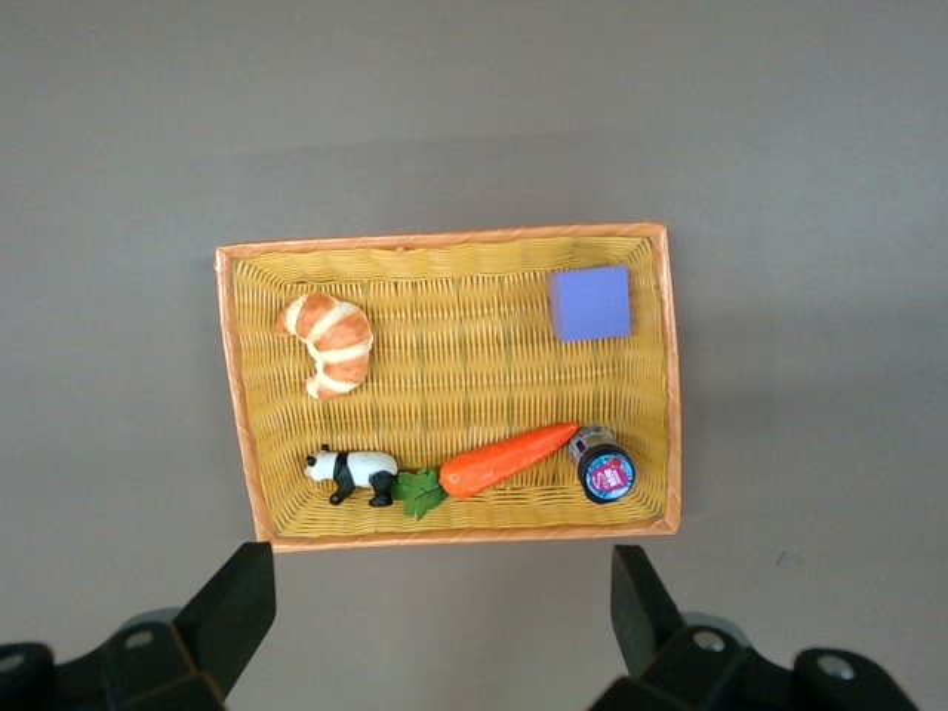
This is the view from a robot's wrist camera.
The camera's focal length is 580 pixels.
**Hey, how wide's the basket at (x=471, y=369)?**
27.7 centimeters

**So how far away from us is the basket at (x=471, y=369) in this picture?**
57.1 centimeters

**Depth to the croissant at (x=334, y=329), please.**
51.8 centimeters

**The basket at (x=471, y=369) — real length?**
39.7 centimeters

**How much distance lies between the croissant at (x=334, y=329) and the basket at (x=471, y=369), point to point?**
13.9 centimeters

